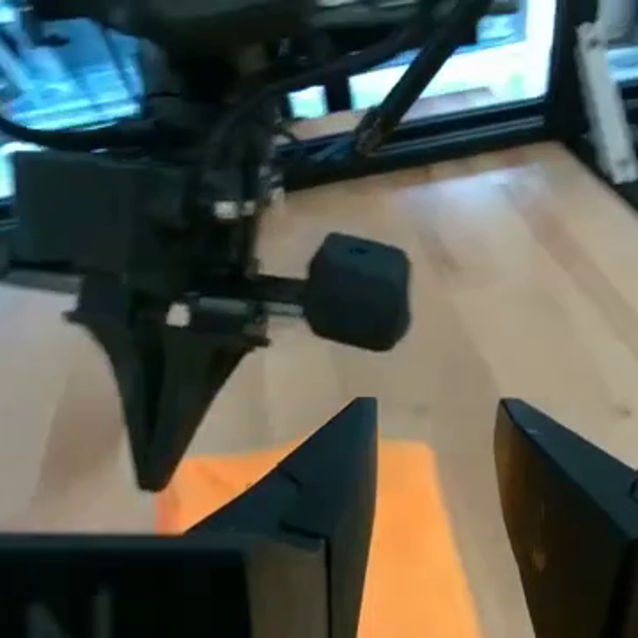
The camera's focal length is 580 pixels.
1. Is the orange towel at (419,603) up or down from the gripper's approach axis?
down
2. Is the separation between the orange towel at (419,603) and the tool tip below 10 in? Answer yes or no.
yes
